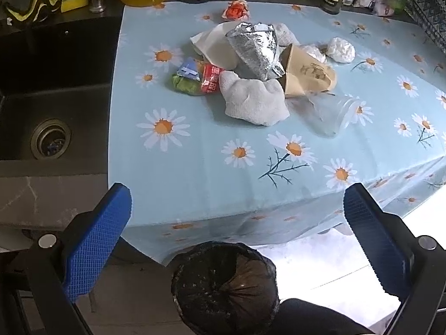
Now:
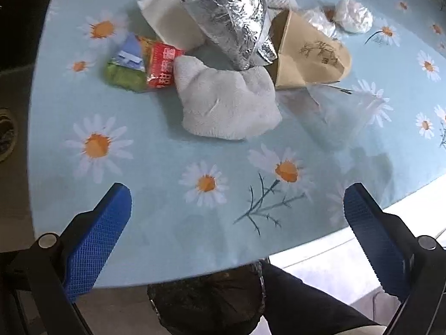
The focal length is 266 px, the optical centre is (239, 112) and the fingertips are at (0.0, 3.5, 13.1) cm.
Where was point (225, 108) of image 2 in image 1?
[253, 102]
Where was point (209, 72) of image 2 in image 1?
[242, 81]
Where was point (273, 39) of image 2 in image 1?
[282, 62]
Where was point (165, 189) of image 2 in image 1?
[212, 155]
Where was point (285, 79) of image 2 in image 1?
[291, 90]
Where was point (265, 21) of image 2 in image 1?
[277, 50]
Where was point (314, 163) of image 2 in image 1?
[314, 145]
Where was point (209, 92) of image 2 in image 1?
[242, 92]
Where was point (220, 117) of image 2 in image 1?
[250, 107]
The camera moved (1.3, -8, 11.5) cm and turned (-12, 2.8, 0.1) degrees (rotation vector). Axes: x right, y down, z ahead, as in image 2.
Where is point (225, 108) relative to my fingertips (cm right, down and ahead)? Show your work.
Match in image 1: (253, 102)
Lens distortion: small
Corrected for the turn = (253, 102) rotated by (12, -2.8, -0.1) degrees = (240, 45)
Shift in y = 45 - 108 = -63 px
Pixels from centre = 45 - 112 = -67 px
Depth = (focal length * move down - pixels from centre * move ahead) / shift = (266 * (-8) - (-67) * 11.5) / (-63) = (-2128 - (-770.5)) / (-63) = -1357.5 / (-63) = 21.5 cm
Right of the camera = (x - centre x) * depth / focal length = (225 - 239) * 21.5 / 266 = -1.1 cm
Down from the camera = (y - centre y) * depth / focal length = (108 - 112) * 21.5 / 266 = -0.3 cm
From the fingertips = (right, down, depth) - fingertips = (-1.1, -0.3, 21.5) - (0.0, 3.5, 13.1) = (-1.1, -3.8, 8.4) cm
Is that point where the fingertips would close? no
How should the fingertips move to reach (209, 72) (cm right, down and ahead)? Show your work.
Match in image 1: (242, 81)
Lens distortion: small
Corrected for the turn = (242, 81) rotated by (12, -2.8, -0.1) degrees = (229, 22)
Shift in y = 22 - 72 = -50 px
Pixels from centre = 22 - 112 = -90 px
Depth = (focal length * move down - pixels from centre * move ahead) / shift = (266 * (-8) - (-90) * 11.5) / (-50) = (-2128 - (-1035)) / (-50) = -1093 / (-50) = 21.9 cm
Right of the camera = (x - centre x) * depth / focal length = (209 - 239) * 21.9 / 266 = -2.5 cm
Down from the camera = (y - centre y) * depth / focal length = (72 - 112) * 21.9 / 266 = -3.3 cm
From the fingertips = (right, down, depth) - fingertips = (-2.5, -3.3, 21.9) - (0.0, 3.5, 13.1) = (-2.5, -6.8, 8.8) cm
Is that point where the fingertips would close? no
